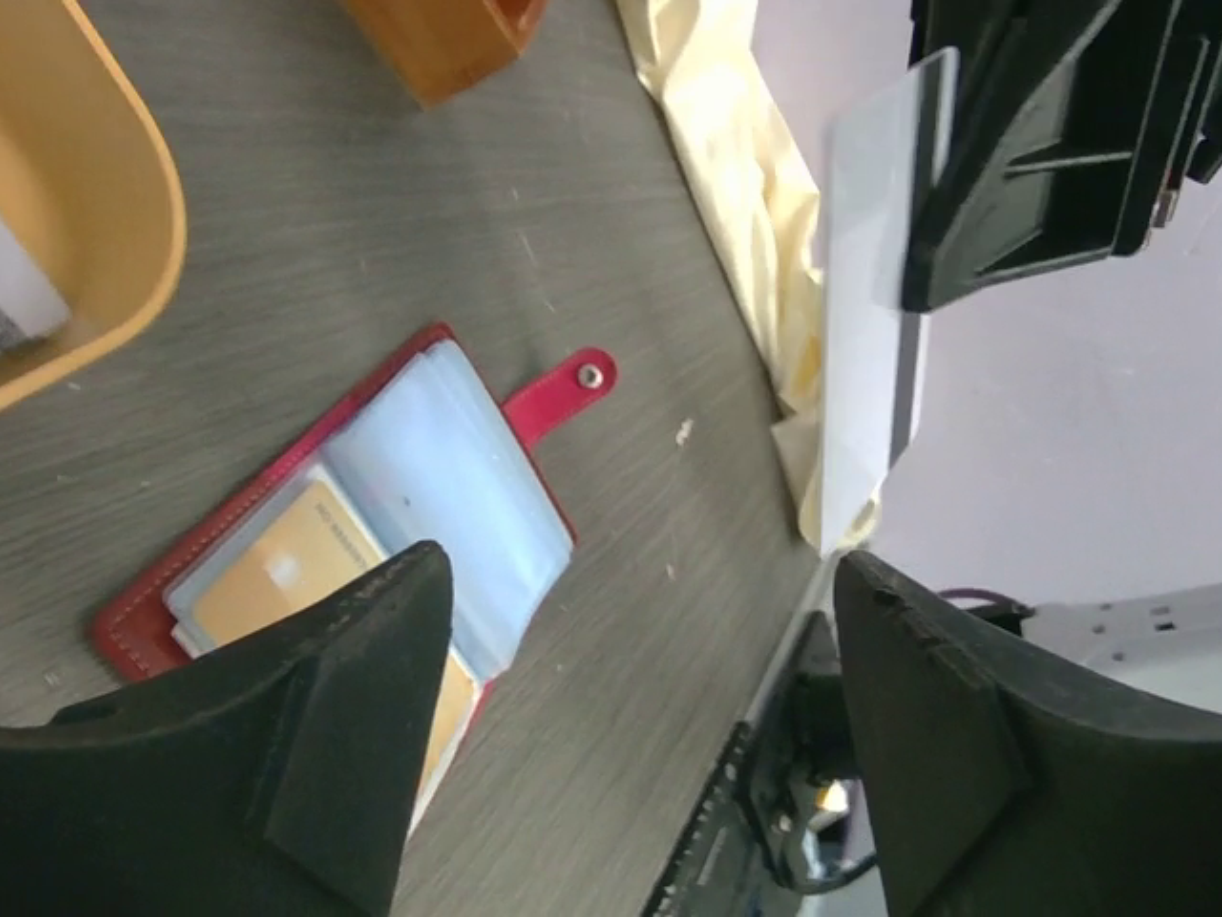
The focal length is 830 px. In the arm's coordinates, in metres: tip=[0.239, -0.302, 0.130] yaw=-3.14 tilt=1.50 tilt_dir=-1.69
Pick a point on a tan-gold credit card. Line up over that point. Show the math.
Tan-gold credit card: pixel (312, 549)
Where the gripper would land: (219, 662)
Error right in the image ≈ 0.010 m
Error up in the image ≈ 0.033 m
Image right, in the arm's axes = (cos(yaw), sin(yaw)) = (cos(-3.14), sin(-3.14)) = (-1.000, -0.002)
Image up, in the arm's axes = (-sin(yaw), cos(yaw)) = (0.002, -1.000)
Move = error right * image right + error up * image up = 0.010 * (-1.000, -0.002) + 0.033 * (0.002, -1.000) = (-0.010, -0.033) m
Goal = tip + move = (0.239, -0.302) + (-0.010, -0.033) = (0.229, -0.335) m
Length of the move = sqrt((-0.010)^2 + (-0.033)^2) = 0.034 m
Already lined up (within 0.02 m)? 0.034 >= 0.02, so no
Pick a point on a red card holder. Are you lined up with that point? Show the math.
Red card holder: pixel (132, 621)
Where the gripper would land: (219, 662)
Error right in the image ≈ -0.025 m
Error up in the image ≈ 0.001 m
Image right, in the arm's axes = (cos(yaw), sin(yaw)) = (cos(-3.14), sin(-3.14)) = (-1.000, -0.002)
Image up, in the arm's axes = (-sin(yaw), cos(yaw)) = (0.002, -1.000)
Move = error right * image right + error up * image up = -0.025 * (-1.000, -0.002) + 0.001 * (0.002, -1.000) = (0.025, -0.001) m
Goal = tip + move = (0.239, -0.302) + (0.025, -0.001) = (0.264, -0.303) m
Length of the move = sqrt(0.025^2 + (-0.001)^2) = 0.025 m
Lined up (within 0.02 m)? 0.025 >= 0.02, so no
